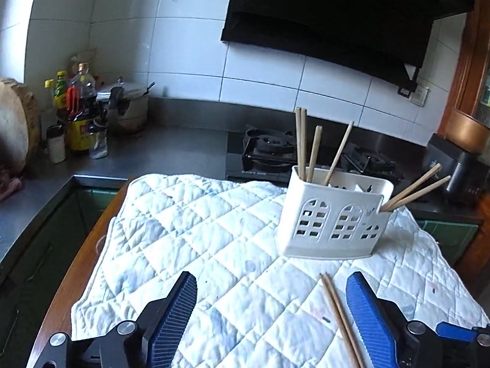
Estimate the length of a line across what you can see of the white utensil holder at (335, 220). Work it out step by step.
Physical size ≈ 15.4 cm
Edge pixels: (328, 258), (342, 172)
Size in pixels = sqrt((342 - 328)^2 + (258 - 172)^2) = 87 px
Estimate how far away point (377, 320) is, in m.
0.08
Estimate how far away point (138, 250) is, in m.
0.38
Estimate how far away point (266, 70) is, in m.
0.97
